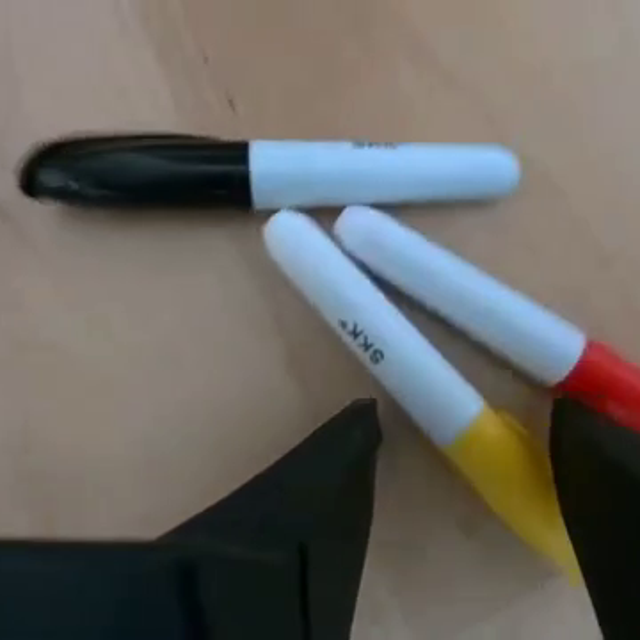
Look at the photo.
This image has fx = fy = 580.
(1) In a left-right flipped copy of this picture, which side would the black cap seen at 141,173 be on relative to the yellow cap seen at 512,477, right or left?
Solution: right
(2) When shrinking the frame from the right edge only, which survives the crop longest, the yellow cap seen at 512,477 or the black cap seen at 141,173?
Solution: the black cap
